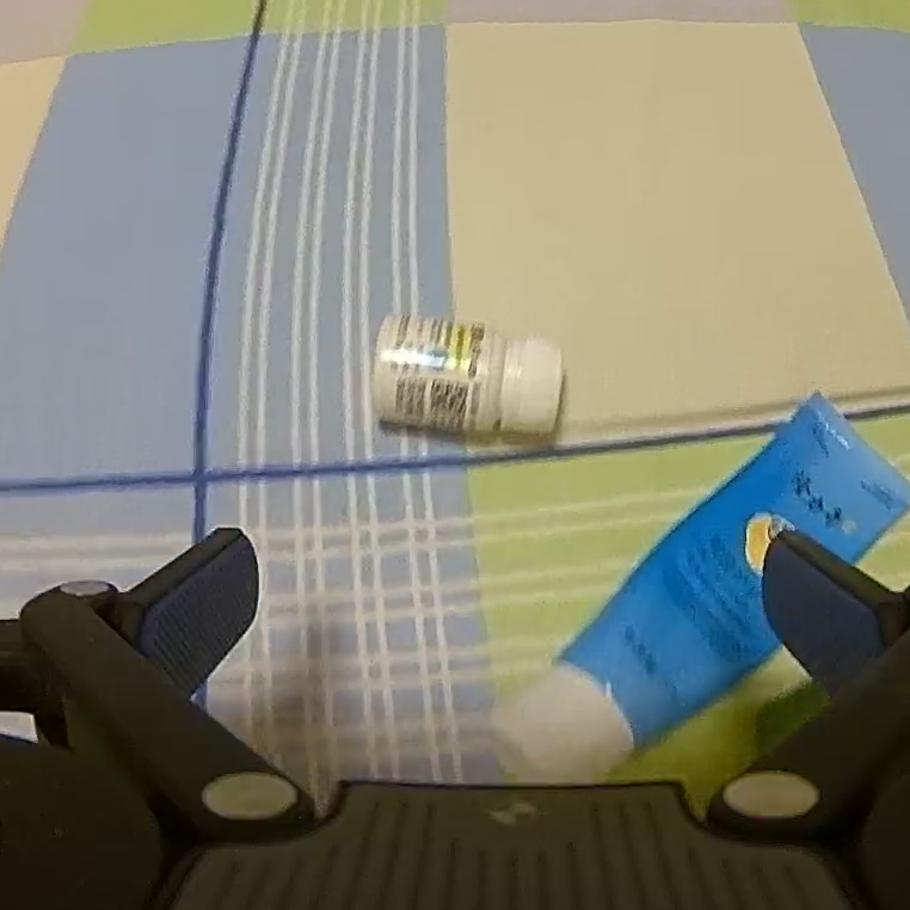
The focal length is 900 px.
| the white pill bottle span | 4.8 cm |
| width across the white pill bottle | 2.9 cm |
| est. distance the white pill bottle at (465,380) to the blue tube at (684,627) | 8.1 cm |
